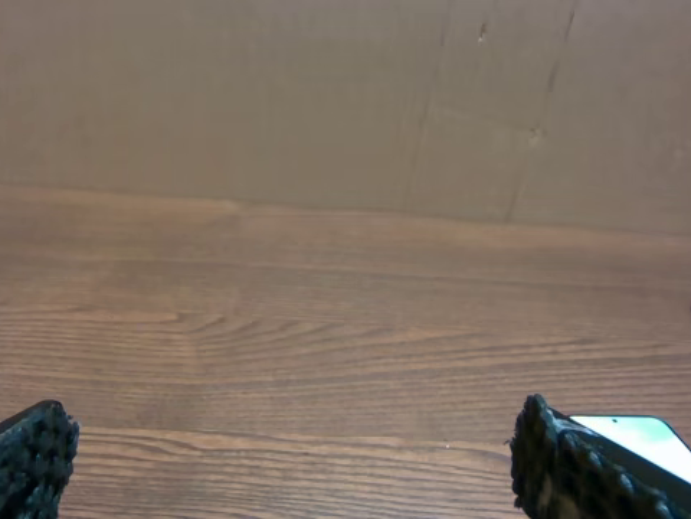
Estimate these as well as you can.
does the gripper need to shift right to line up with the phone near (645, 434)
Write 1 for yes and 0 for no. 1
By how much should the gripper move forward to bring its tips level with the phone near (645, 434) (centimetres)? Approx. 15.9 centimetres.
